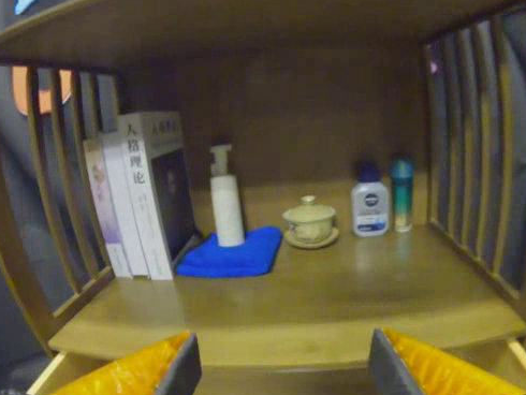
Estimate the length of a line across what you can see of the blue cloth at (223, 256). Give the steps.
Physical size ≈ 14.9 cm
Edge pixels: (179, 263), (277, 248)
Size in the image = √((277 - 179)² + (263 - 248)²) = 99 px
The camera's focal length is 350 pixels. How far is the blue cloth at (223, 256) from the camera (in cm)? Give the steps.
Distance = focal length × physical size / size in the image = 350 × 14.9 / 99 = 52.7 cm
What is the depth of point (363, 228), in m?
0.569
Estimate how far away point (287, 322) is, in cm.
35.4
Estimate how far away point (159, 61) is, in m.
0.499
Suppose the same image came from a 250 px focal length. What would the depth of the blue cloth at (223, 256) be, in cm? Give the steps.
Distance = focal length × physical size / size in the image = 250 × 14.9 / 99 = 37.6 cm
